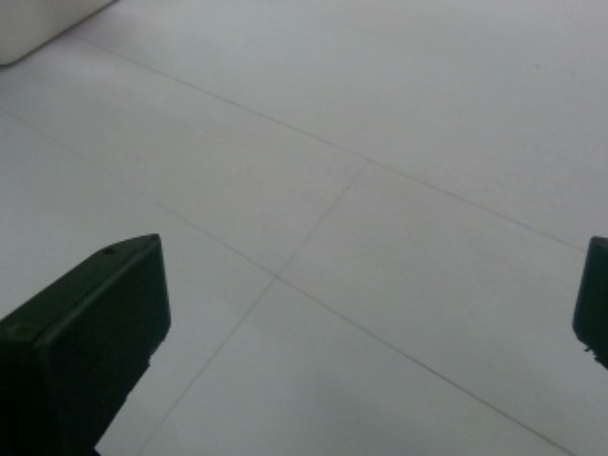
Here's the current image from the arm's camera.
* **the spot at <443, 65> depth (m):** 0.29
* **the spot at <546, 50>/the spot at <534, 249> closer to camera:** spot at <534, 249>
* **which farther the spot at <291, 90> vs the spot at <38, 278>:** spot at <291, 90>
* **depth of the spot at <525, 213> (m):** 0.21
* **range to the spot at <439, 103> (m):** 0.27
